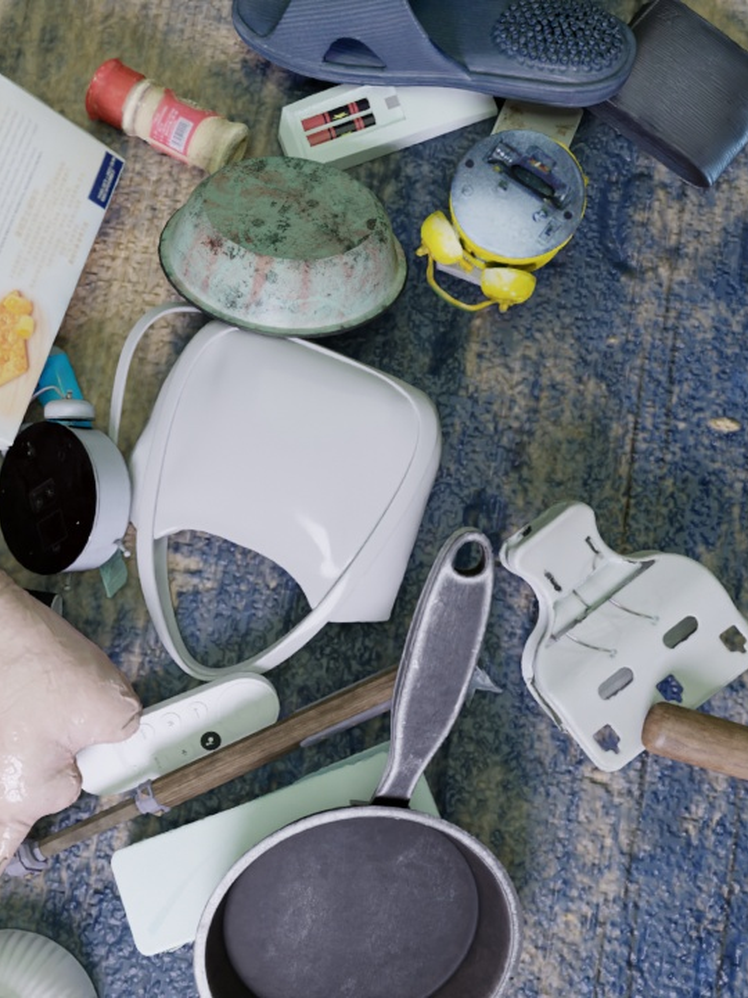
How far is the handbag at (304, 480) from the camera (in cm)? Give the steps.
Edge pixels: (220, 321), (220, 679)
True span parallel to the image plane ≈ 22.5 cm
Span in the image = 679 − 321 = 358 px
Focal length ≈ 1270 px
Distance from the camera = focal length × true span / span in the image = 1270 × 22.5 / 358 = 79.8 cm
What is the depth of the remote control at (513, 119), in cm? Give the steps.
Edge pixels: (542, 105), (470, 282)
True span parallel to the image plane ≈ 12.6 cm
Span in the image = √((542 − 470)² + (282 − 105)²) = 191 px
Distance from the camera = focal length × true span / span in the image = 1270 × 12.6 / 191 = 83.8 cm
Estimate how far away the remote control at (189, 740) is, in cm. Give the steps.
Edge pixels: (81, 777), (274, 687)
True span parallel to the image plane ≈ 13.2 cm
Span in the image = √((274 − 81)² + (777 − 687)²) = 213 px
Distance from the camera = focal length × true span / span in the image = 1270 × 13.2 / 213 = 78.7 cm
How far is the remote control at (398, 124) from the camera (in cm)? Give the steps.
Edge pixels: (286, 155), (476, 93)
True span parallel to the image plane ≈ 13.3 cm
Span in the image = √((476 − 286)² + (155 − 93)²) = 200 px
Distance from the camera = focal length × true span / span in the image = 1270 × 13.3 / 200 = 84.5 cm
